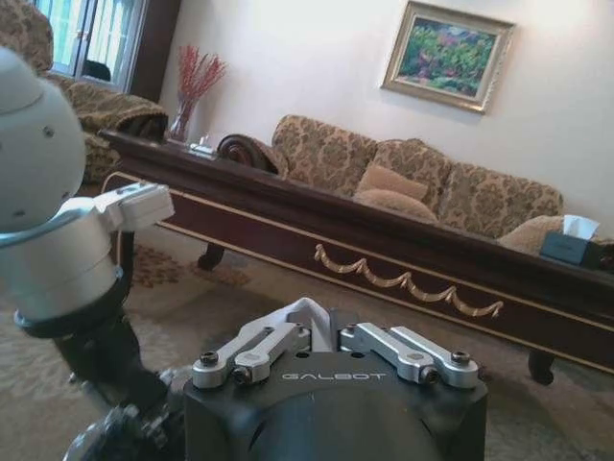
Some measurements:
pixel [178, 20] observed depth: 3.12 m
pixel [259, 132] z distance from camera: 3.08 m
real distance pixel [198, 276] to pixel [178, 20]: 2.54 m
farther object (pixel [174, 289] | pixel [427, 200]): Pixel [427, 200]
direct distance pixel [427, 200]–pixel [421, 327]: 1.11 m
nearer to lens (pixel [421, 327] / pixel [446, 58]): Pixel [421, 327]
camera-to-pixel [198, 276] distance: 1.62 m
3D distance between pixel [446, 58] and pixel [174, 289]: 2.56 m
